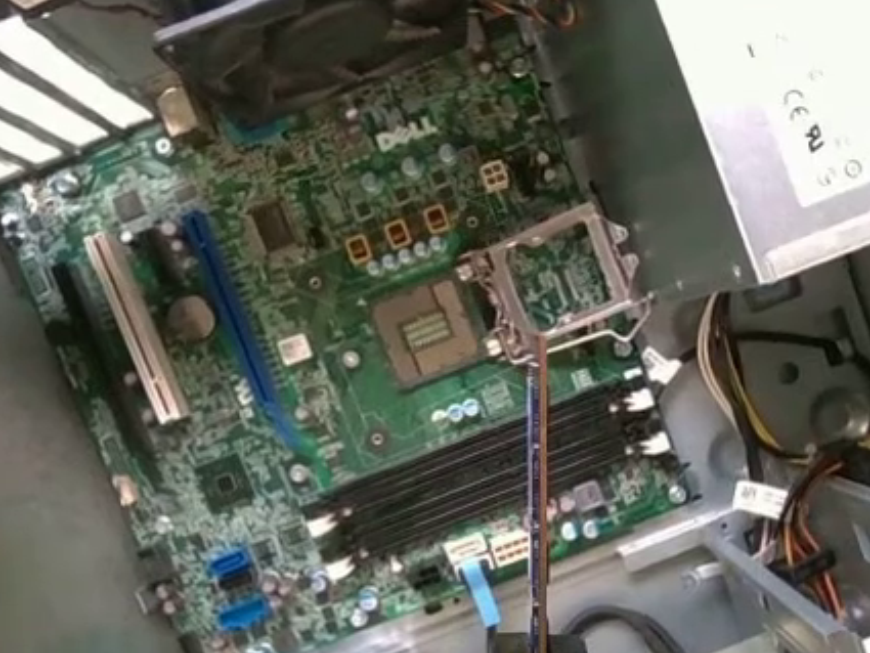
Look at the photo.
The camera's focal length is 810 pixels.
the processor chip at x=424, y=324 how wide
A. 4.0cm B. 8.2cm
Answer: A
